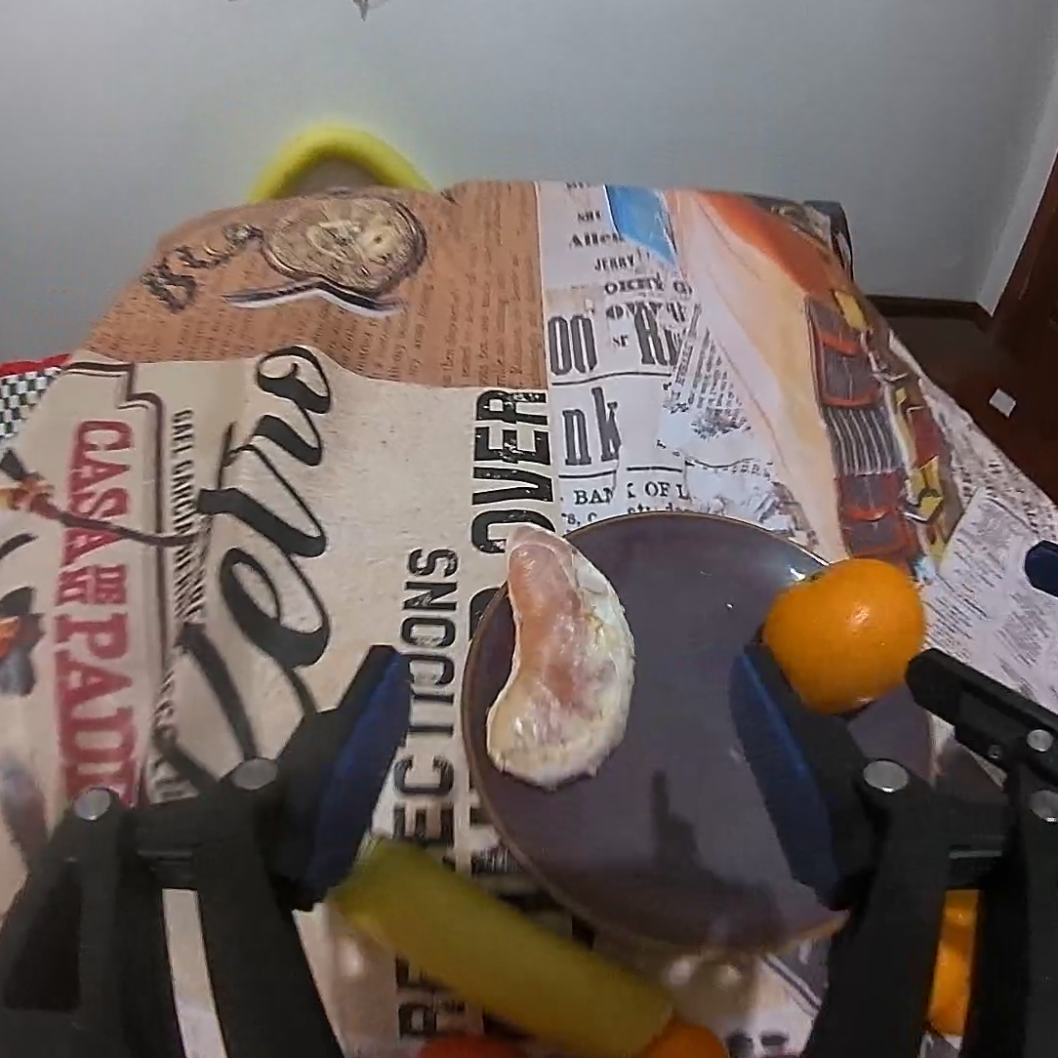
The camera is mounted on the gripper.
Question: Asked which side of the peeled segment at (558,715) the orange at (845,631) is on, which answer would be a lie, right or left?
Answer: Left

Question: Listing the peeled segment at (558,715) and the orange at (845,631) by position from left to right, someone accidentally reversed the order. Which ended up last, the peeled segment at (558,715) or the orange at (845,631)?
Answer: The peeled segment

